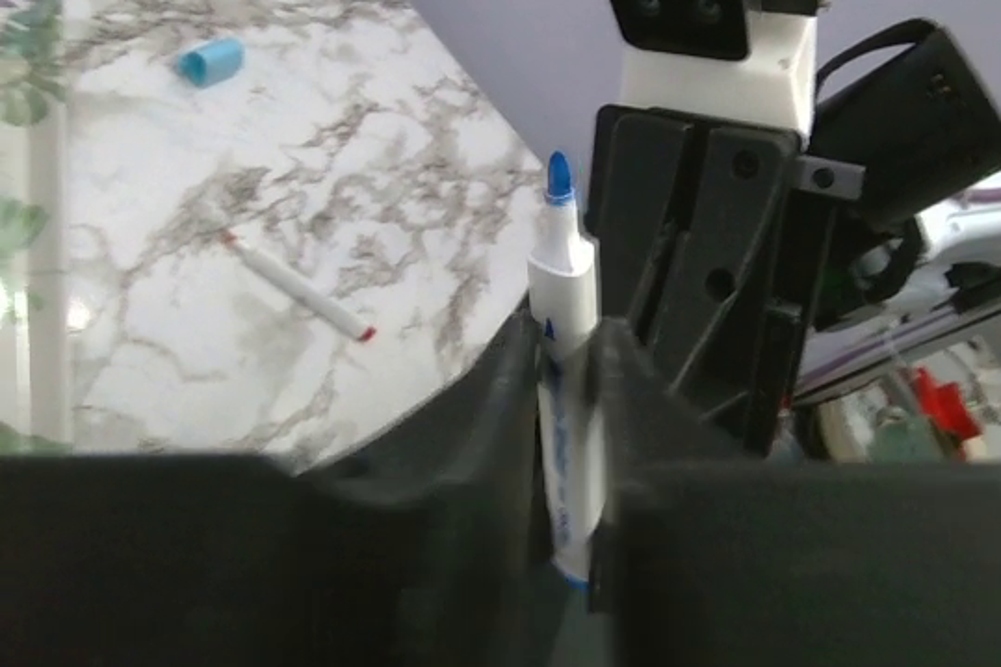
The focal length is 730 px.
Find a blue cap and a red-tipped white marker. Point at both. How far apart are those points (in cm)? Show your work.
Blue cap: pixel (216, 60), depth: about 47.5 cm
Red-tipped white marker: pixel (286, 279), depth: about 45.1 cm
Gap in the image plane: about 15.4 cm
Depth gap = 47.5 - 45.1 = 2.4 cm
Straight-line distance = sqrt(gap in the image plane^2 + depth gap^2) = sqrt(15.4^2 + 2.4^2) = 15.6 cm
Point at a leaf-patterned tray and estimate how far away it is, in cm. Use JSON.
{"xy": [34, 348], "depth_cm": 33.1}
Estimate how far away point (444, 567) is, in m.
0.059
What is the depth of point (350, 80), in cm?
60.0
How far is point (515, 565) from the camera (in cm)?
10.1
